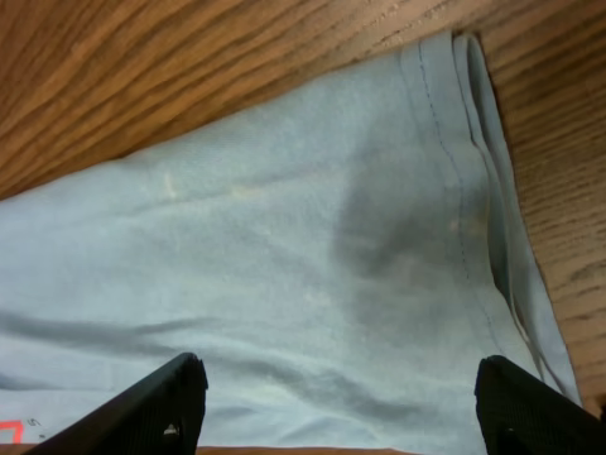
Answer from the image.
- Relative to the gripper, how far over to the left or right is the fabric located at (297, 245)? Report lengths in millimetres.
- 19mm left
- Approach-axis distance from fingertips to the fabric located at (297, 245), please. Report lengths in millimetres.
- 91mm
